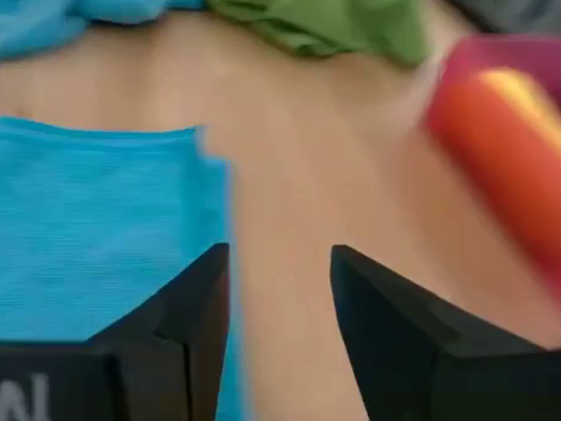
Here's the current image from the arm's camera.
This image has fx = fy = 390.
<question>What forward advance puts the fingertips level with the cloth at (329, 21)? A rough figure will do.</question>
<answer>roughly 30 centimetres</answer>
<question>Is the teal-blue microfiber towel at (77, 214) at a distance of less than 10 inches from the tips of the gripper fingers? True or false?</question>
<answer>true</answer>
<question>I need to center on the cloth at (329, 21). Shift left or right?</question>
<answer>right</answer>
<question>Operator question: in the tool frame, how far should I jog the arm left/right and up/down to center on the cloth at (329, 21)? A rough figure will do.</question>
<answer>7 centimetres right, then 8 centimetres up</answer>
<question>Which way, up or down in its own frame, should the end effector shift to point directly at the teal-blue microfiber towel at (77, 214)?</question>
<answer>down</answer>
